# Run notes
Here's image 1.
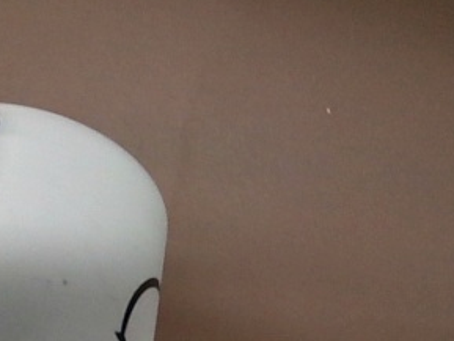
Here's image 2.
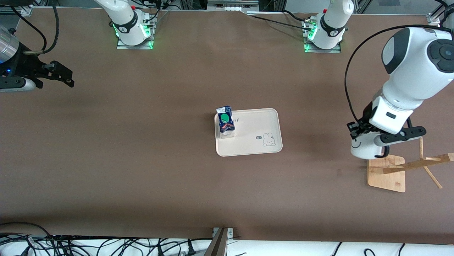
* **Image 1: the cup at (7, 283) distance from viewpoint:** 12.5 centimetres
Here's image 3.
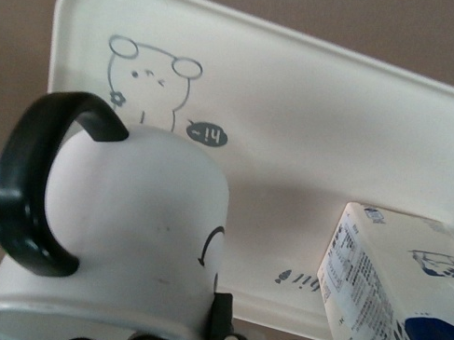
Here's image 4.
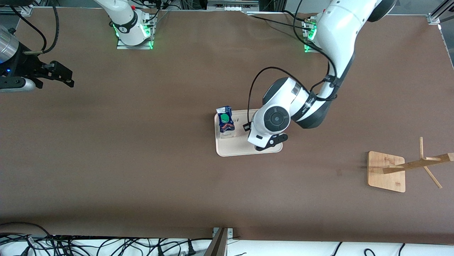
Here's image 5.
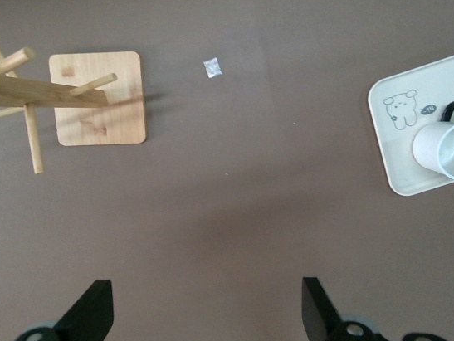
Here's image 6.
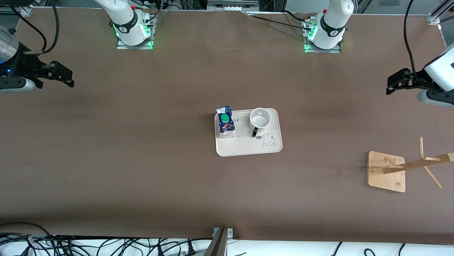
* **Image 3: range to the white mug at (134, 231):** 12.9 centimetres
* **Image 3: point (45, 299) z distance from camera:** 11.1 centimetres
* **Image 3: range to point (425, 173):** 24.6 centimetres
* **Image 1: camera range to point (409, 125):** 50.5 centimetres
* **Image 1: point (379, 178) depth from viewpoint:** 49.9 centimetres
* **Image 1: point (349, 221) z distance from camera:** 49.3 centimetres
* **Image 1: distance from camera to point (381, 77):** 50.5 centimetres
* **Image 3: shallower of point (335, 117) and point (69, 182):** Point (69, 182)
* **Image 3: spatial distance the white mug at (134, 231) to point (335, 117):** 15.8 centimetres
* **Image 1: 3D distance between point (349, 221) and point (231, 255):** 9.8 centimetres
